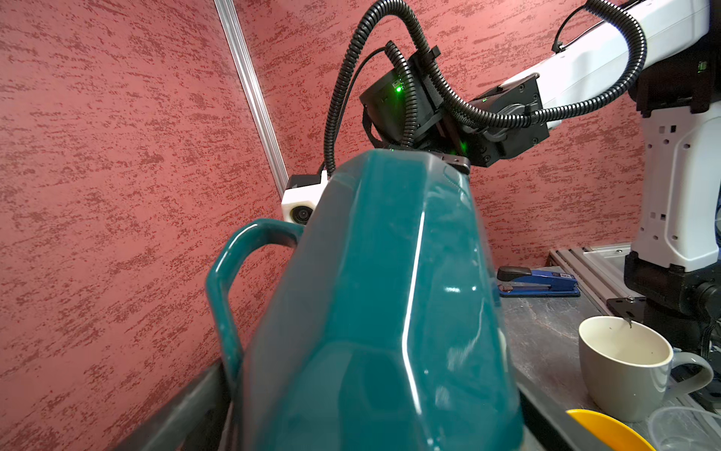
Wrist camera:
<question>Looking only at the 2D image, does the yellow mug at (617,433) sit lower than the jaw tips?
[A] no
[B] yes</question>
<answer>B</answer>
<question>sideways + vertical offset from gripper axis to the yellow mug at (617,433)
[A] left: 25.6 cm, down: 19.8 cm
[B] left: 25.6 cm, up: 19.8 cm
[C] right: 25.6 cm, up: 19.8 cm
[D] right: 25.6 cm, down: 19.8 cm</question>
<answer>D</answer>
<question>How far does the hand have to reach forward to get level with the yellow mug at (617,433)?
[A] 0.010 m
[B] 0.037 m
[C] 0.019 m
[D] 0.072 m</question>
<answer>D</answer>
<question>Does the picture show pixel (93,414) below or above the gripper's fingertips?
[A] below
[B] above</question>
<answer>A</answer>
